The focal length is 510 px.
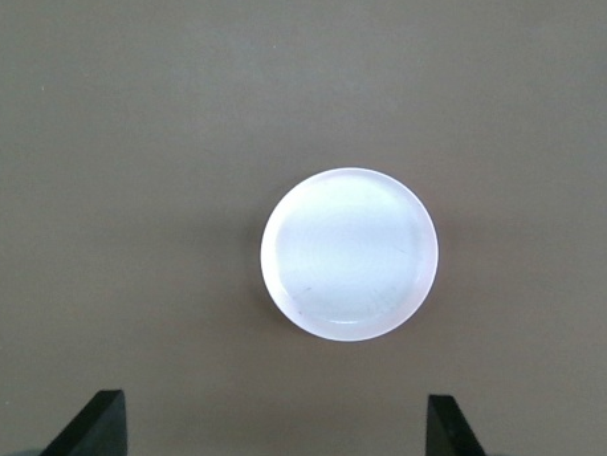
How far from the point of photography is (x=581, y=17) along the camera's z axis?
0.505 metres

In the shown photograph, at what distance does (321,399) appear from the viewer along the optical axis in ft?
1.902

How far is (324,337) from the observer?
1.813 ft

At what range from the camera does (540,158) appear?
53.0 centimetres

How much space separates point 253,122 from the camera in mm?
526

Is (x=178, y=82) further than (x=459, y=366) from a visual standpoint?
No

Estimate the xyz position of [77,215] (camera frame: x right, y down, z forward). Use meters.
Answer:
(-0.238, -0.013, 0.545)

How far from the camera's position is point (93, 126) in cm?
52.8

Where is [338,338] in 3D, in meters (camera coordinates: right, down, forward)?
(0.038, 0.119, 0.553)

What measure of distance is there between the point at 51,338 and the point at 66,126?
23.2 cm

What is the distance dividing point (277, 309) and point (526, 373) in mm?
290

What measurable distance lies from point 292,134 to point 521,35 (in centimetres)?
25.3

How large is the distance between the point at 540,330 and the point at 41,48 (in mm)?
605

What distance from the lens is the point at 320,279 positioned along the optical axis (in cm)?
55.2

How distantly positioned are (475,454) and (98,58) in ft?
1.703

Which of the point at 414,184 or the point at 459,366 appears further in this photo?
the point at 459,366

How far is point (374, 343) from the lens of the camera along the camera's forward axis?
0.568 meters

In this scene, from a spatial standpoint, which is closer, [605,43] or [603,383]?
[605,43]

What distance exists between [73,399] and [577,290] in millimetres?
573

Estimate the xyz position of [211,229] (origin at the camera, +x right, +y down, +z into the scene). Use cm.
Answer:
(-9.7, 0.2, 54.6)

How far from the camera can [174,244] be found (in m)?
0.549
